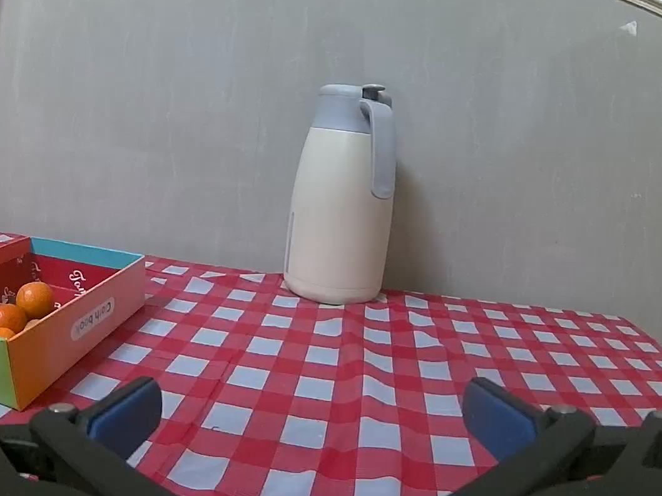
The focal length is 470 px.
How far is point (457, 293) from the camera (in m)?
0.695
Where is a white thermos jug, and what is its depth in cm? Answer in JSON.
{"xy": [344, 184], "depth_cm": 53.2}
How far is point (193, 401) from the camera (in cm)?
33.4
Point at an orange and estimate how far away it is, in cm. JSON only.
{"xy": [10, 316], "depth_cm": 33.4}
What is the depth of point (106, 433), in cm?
9.6
